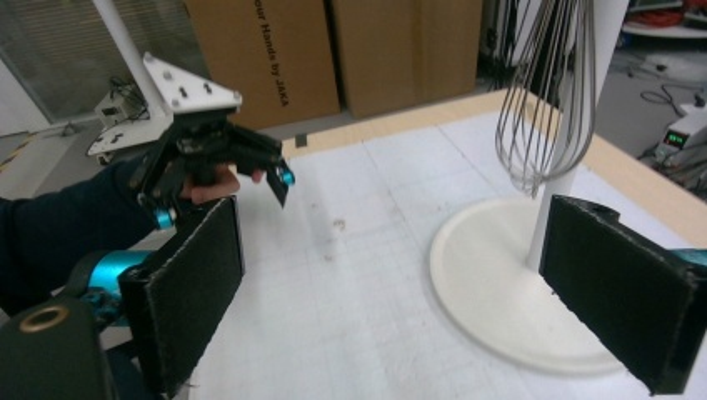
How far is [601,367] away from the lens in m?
0.278

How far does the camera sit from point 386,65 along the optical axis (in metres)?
1.820

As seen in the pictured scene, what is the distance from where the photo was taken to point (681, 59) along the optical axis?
2.023 m

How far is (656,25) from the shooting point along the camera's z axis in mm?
2078

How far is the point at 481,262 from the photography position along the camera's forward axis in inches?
14.51

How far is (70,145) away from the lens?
6.954 ft

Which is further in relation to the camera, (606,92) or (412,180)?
(606,92)

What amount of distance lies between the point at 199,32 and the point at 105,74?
1084 mm

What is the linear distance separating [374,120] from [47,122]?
2.664m

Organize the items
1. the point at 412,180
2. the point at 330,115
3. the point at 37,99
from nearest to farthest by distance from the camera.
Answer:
1. the point at 412,180
2. the point at 330,115
3. the point at 37,99

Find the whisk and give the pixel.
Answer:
(547, 92)

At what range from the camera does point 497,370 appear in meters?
0.295

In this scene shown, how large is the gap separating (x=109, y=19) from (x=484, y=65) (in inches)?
80.02

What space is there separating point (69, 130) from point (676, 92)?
343.6cm

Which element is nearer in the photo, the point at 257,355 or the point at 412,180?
the point at 257,355

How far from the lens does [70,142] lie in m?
2.159

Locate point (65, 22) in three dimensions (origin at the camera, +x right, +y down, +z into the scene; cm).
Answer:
(-165.3, -101.9, 207.0)

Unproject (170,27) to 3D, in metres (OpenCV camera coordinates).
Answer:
(-1.111, -1.048, 2.191)
